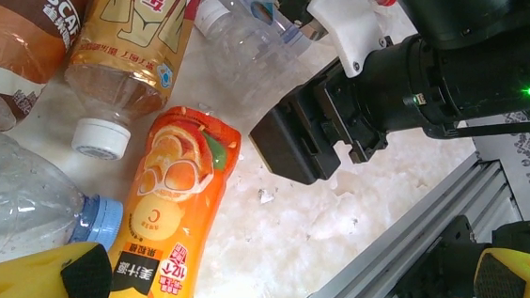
Relative to where the hand is now, is the orange juice bottle near (169, 220) left or right? left
Relative to where the hand is now, is the brown Nescafe bottle near (38, 14) left or right? left
Relative to where the hand is now, is the red-labelled amber bottle near (135, 23) left or right? left
The red-labelled amber bottle near (135, 23): how far in front of the fingers, along the direction the hand points? [millimetres] Digits only. 163
